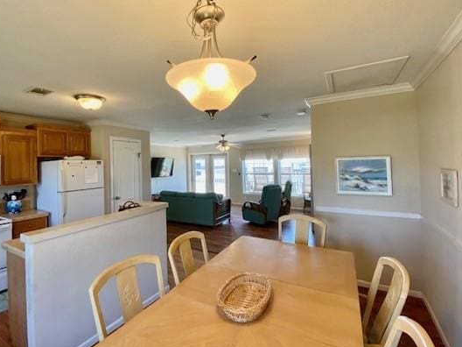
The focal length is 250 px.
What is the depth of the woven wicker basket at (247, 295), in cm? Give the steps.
Opposite edges: (216, 297), (271, 297)
Physical span ≈ 30.0 cm
Apparent span = 271 − 216 = 55 px
Distance from the camera = focal length × physical span ÷ apparent span = 250 × 30.0 ÷ 55 = 136.4 cm
